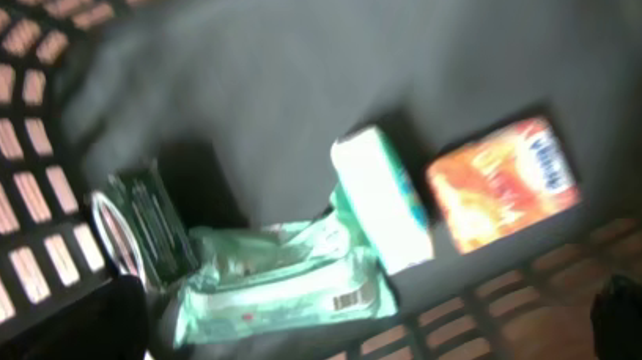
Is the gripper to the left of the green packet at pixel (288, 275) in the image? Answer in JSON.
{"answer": false}
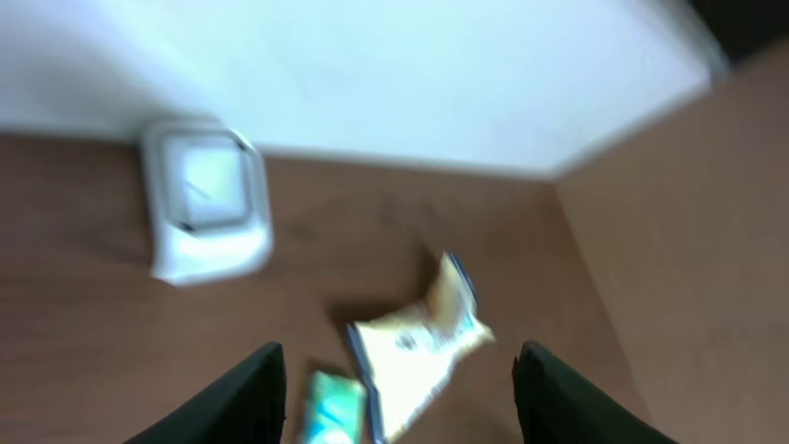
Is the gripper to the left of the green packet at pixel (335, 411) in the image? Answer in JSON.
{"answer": false}
